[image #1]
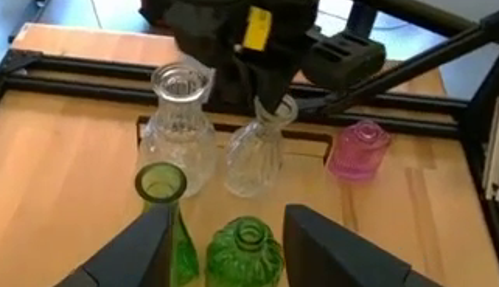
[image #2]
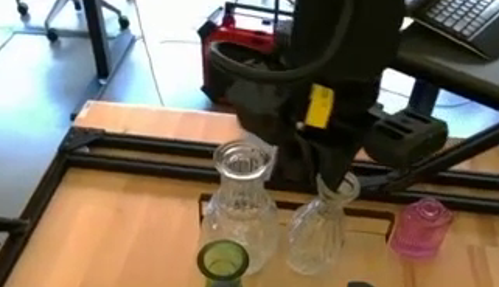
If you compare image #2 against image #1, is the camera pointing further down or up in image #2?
up
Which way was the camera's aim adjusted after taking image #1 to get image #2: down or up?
up
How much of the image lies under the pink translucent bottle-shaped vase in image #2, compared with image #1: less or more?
less
